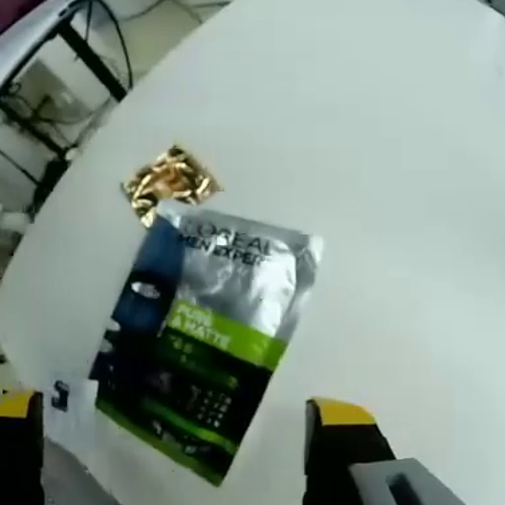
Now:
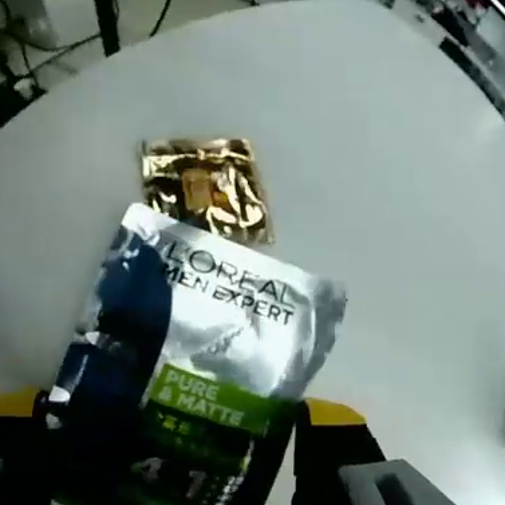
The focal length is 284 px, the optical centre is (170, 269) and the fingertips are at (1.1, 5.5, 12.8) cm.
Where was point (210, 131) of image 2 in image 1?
[164, 150]
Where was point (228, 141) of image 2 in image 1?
[167, 152]
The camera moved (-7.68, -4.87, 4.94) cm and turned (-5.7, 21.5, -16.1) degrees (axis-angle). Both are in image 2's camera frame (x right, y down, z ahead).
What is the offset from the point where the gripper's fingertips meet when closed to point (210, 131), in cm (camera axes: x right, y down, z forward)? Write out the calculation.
In image 1: (164, 150)
Lens distortion: noticeable, but triangulation still works here
Corrected for the turn = (164, 150) rotated by (5.7, -21.5, 16.1) degrees = (93, 94)
Disparity in x = 93 - 210 = -117 px
Pixels from centre = 93 - 170 = -77 px
Depth = (focal length * move right - pixels from centre * move ahead) / disparity = (284 * (-7.68) - (-77) * 4.94) / (-117) = (-2181.12 - (-380.38)) / (-117) = -1800.74 / (-117) = 15.4 cm
Right of the camera ~ 2.4 cm
Down from the camera ~ -8.2 cm
From the fingertips = (right, down, depth) - fingertips = (2.4, -8.2, 15.4) - (1.1, 5.5, 12.8) = (1.3, -13.7, 2.6) cm
If I closed now, would that point be between the fingertips? no
